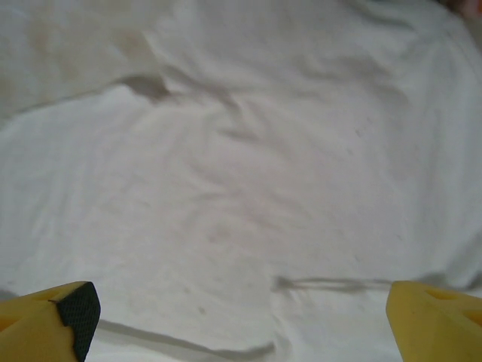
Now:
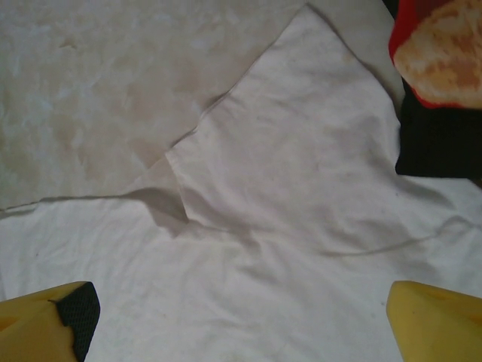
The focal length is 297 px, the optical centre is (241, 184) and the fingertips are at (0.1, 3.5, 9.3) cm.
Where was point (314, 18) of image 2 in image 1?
out of view
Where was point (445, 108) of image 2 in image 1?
out of view
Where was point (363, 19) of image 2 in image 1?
out of view
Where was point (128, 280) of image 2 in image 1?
[109, 175]
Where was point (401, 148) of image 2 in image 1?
out of view
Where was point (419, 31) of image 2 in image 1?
out of view
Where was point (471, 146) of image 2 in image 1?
out of view
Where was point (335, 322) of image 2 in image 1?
[315, 167]
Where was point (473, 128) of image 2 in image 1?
out of view
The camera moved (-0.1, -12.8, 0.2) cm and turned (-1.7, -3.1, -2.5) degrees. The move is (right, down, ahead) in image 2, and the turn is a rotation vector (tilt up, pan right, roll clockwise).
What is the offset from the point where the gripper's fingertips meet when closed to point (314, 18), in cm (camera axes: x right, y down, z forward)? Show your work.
In image 1: out of view, so can't triangulate
Depth by eye ≈ 22.3 cm
Right of the camera ≈ 5.6 cm
Down from the camera ≈ -12.6 cm
Offset = (right, down, depth) - fingertips = (5.6, -12.6, 22.3) - (0.1, 3.5, 9.3) = (5.5, -16.1, 13.0) cm
Between the fingers? no
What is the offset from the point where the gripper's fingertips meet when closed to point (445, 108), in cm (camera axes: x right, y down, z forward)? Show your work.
In image 1: out of view, so can't triangulate
Depth by eye ≈ 15.7 cm
Right of the camera = (x - centre x) * depth / focal length = (445 - 241) * 15.7 / 297 = 10.8 cm
Down from the camera = (y - centre y) * depth / focal length = (108 - 184) * 15.7 / 297 = -4.0 cm
Offset = (right, down, depth) - fingertips = (10.8, -4.0, 15.7) - (0.1, 3.5, 9.3) = (10.7, -7.5, 6.4) cm
Between the fingers? no
